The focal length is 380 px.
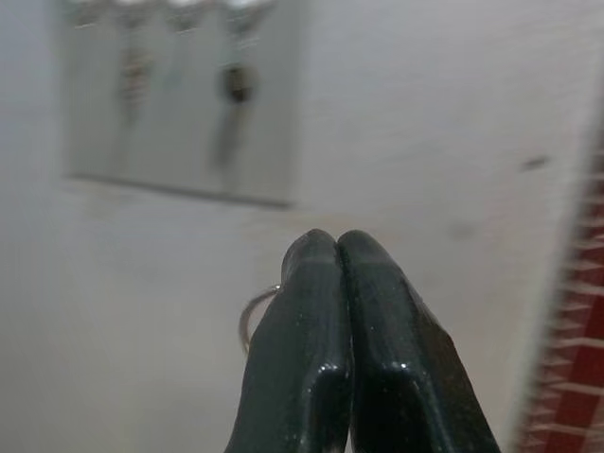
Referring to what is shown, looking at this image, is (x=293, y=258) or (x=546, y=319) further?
(x=546, y=319)

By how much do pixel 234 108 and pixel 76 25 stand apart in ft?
0.702

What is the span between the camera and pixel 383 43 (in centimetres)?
36.6

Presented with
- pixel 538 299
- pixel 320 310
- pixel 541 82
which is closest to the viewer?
pixel 320 310

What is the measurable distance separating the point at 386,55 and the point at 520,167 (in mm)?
170

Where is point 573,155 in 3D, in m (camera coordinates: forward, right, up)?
(0.358, 0.255, 0.067)

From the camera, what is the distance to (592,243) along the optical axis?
37.6cm

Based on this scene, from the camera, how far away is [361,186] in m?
0.409

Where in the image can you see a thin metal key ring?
(253, 317)

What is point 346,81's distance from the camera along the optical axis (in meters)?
0.381

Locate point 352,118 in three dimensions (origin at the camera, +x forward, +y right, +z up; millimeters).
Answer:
(390, 52, 110)

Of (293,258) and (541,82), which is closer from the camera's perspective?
(293,258)

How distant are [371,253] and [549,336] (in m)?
0.431

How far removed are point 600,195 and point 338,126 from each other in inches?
10.21

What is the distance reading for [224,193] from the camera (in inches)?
17.59

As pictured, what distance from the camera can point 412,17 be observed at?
1.166 ft

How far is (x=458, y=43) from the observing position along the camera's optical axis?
35.2 cm

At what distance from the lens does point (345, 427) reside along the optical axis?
6.1 cm
